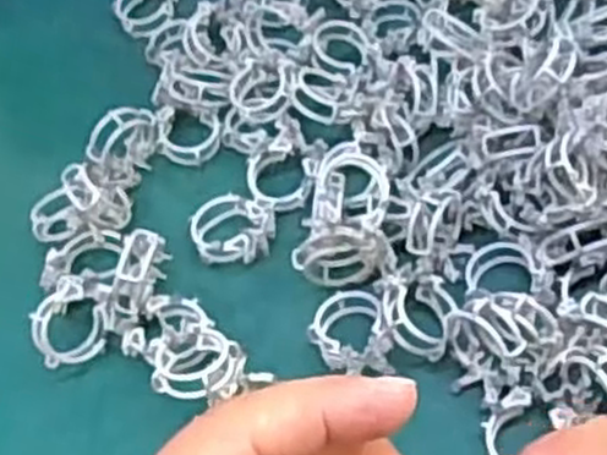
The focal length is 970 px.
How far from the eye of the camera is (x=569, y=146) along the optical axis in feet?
1.016

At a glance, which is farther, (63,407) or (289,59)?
(289,59)

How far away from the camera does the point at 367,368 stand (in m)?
0.316

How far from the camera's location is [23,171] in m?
0.393

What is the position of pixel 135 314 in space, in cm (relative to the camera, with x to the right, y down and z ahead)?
(-5.7, 3.0, 33.5)

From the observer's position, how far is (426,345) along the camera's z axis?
0.313 metres

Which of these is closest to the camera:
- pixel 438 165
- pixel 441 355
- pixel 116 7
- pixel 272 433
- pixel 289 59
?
pixel 272 433

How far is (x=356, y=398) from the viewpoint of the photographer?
20.9 centimetres

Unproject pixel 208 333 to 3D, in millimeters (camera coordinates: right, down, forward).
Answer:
(-30, 34, 319)

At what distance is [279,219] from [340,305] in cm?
4.2

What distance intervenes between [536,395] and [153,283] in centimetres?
13.8

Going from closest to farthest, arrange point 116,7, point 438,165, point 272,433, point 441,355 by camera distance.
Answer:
1. point 272,433
2. point 441,355
3. point 438,165
4. point 116,7

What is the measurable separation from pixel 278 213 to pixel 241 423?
15.8cm

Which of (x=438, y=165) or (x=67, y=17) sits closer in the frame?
(x=438, y=165)

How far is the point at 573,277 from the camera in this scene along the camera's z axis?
0.320m

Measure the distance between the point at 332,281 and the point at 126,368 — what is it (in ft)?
0.248

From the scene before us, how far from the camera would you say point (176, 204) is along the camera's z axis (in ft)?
1.230

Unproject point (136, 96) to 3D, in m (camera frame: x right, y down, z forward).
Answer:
(-0.069, -0.054, 0.407)

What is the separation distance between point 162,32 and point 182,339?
0.158 metres

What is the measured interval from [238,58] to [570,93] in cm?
14.7

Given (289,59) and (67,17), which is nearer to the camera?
(289,59)

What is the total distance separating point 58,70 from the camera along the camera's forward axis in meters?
0.428

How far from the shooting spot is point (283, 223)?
35.6 centimetres
